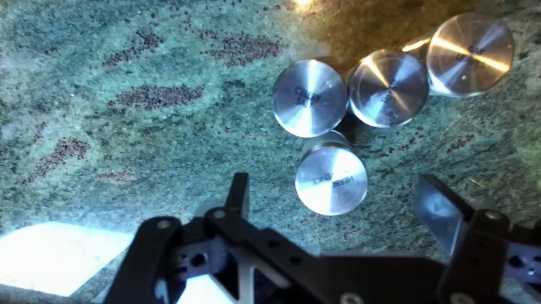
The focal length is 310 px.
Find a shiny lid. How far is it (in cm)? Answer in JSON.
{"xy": [310, 90], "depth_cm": 18.2}
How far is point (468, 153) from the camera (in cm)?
26.7
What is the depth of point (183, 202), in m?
0.312
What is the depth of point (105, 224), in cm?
32.6
